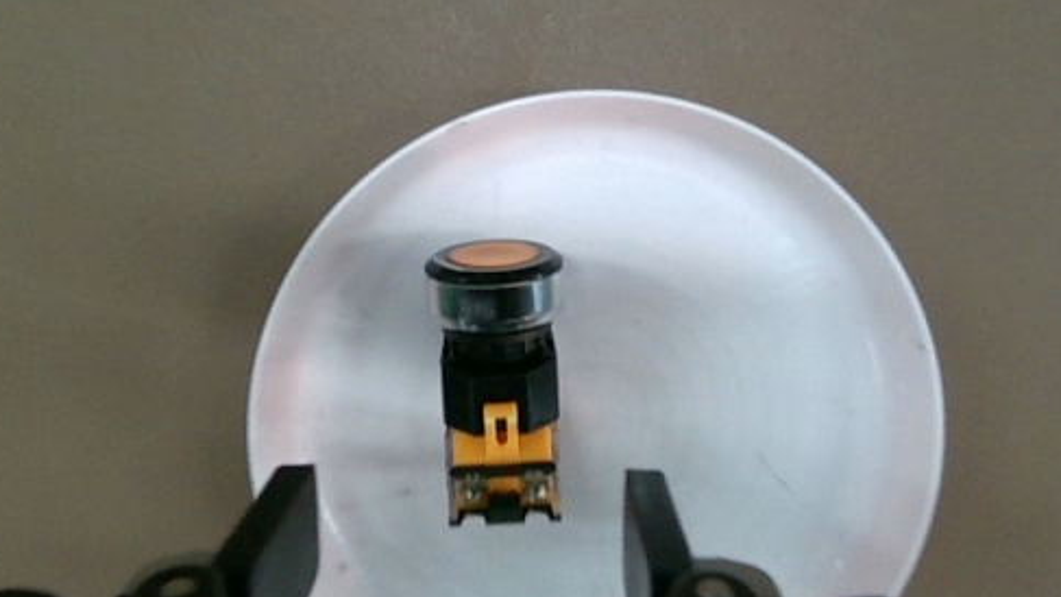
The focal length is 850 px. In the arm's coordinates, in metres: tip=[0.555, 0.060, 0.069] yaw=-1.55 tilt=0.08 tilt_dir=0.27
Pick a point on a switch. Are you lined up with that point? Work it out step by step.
Switch: at (497, 375)
Spot straight below the gripper: (487, 444)
Gap right in the picture ≈ 0.002 m
Gap up in the picture ≈ 0.018 m
Picture right, in the arm's axes = (cos(yaw), sin(yaw)) = (cos(-1.55), sin(-1.55)) = (0.021, -1.000)
Picture up, in the arm's axes = (-sin(yaw), cos(yaw)) = (1.000, 0.021)
Move = gap right · picture right + gap up · picture up = 0.002 · (0.021, -1.000) + 0.018 · (1.000, 0.021) = (0.018, -0.002) m
Goal = tip + move = (0.555, 0.060) + (0.018, -0.002) = (0.573, 0.058) m
Distance to move = √(0.018² + (-0.002)²) = 0.018 m
Lined up (within 0.02 m)? 0.018 < 0.02, so yes
